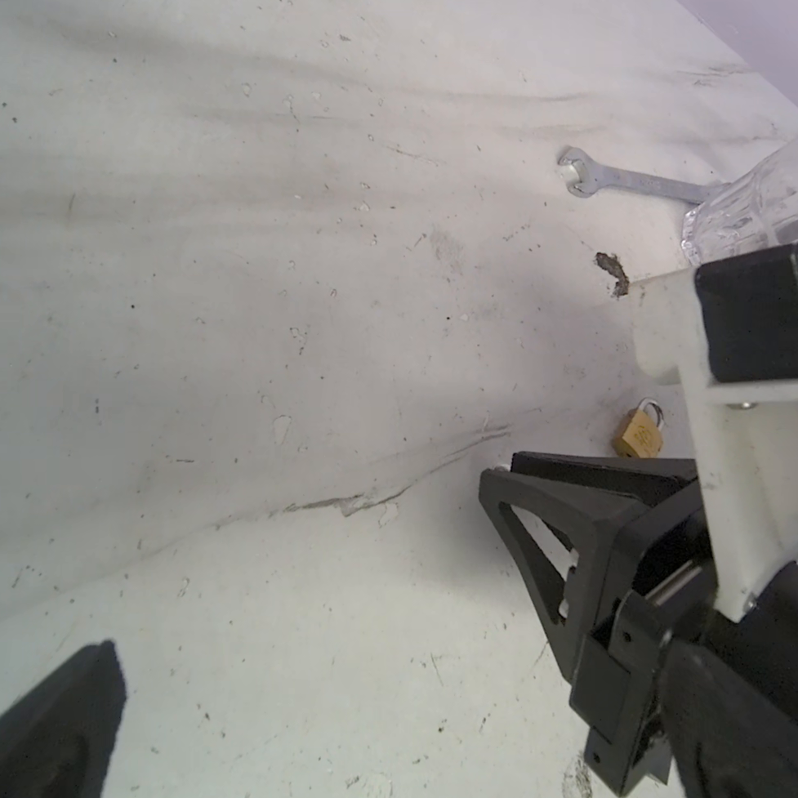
**Question:** Which vertical edge of the picture, left or right, is nearest to the brass padlock located at x=638, y=440?
**Answer:** right

**Question:** Suppose the image is mirrored so that its top and bottom trade places. Is the brass padlock located at x=638, y=440 then on the left or right side?
**Answer:** right

